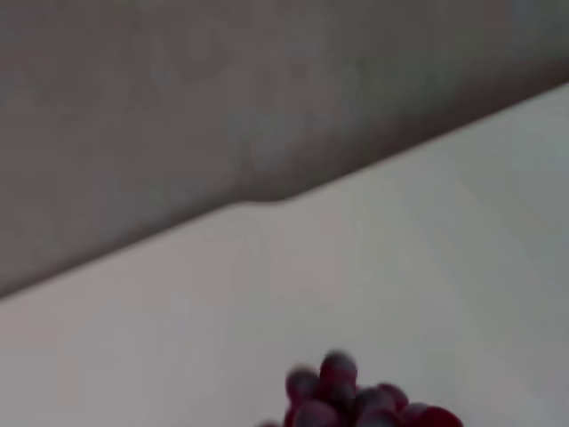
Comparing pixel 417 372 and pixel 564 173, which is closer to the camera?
pixel 417 372

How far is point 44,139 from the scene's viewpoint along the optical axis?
16.16 inches

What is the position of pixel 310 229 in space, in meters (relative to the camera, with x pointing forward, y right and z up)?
(0.490, 0.029, -0.013)

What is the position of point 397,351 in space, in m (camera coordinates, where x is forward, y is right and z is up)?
(0.402, 0.088, -0.101)

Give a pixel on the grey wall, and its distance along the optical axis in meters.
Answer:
(222,89), 0.437 meters

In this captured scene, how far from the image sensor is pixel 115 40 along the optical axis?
0.38 metres

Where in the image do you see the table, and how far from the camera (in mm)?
[400,267], 447 mm

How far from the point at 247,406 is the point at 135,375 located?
94mm

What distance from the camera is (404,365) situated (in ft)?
1.29

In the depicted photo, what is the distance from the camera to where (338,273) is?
17.85 inches

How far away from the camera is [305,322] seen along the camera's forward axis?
0.43 m

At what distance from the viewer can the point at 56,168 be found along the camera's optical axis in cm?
43.0

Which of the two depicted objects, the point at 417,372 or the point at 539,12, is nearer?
the point at 417,372

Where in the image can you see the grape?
(356, 400)

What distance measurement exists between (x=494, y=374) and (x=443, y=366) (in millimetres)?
34

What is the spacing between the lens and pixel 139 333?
1.467ft

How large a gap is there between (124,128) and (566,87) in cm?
45.1

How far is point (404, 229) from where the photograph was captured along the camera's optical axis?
1.544 feet

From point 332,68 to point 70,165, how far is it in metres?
0.23
